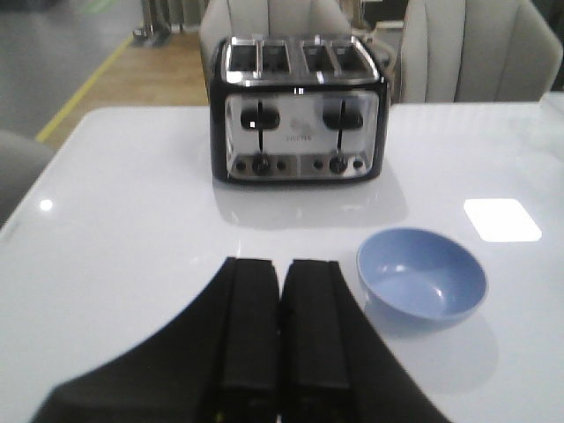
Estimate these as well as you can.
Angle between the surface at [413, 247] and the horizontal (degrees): 66
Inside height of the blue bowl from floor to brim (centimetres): 5.3
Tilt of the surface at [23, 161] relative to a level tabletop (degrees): 55
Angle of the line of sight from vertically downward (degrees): 52
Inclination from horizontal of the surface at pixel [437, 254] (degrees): 66
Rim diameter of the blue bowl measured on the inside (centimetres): 12.8
